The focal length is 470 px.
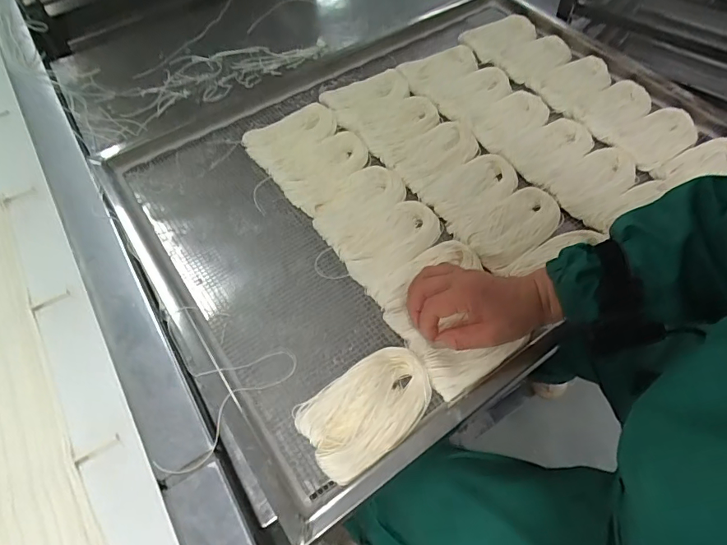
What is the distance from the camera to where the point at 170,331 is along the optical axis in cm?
55.5

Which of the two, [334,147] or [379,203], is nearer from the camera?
[379,203]

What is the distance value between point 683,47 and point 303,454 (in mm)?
1949

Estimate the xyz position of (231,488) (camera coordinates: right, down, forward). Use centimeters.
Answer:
(-12.7, 20.8, 46.3)

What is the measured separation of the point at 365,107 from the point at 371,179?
0.566 feet

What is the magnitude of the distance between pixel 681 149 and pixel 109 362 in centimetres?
81.8

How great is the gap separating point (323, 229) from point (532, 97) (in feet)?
1.435

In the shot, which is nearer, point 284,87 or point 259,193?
point 259,193

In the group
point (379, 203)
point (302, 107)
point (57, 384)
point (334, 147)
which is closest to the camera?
point (57, 384)

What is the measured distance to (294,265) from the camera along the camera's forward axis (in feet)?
1.997

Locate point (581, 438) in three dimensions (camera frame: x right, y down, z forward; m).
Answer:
(0.510, 0.389, 1.092)

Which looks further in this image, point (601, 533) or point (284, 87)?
point (284, 87)

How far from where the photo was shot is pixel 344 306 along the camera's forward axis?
0.576 m

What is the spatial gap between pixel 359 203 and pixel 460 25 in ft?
1.853

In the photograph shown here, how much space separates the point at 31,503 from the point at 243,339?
24.2 centimetres

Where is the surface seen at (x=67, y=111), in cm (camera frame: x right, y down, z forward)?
(-47.1, -25.7, 77.1)

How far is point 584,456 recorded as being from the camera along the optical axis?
42.87 inches

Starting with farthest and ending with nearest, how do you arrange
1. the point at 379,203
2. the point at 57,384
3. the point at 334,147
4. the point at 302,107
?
the point at 302,107 → the point at 334,147 → the point at 379,203 → the point at 57,384

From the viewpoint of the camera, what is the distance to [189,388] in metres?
0.518

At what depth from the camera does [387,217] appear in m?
0.625

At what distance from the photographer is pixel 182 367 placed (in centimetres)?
53.1

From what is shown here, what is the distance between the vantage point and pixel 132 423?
0.488 m

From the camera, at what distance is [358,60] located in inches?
35.54
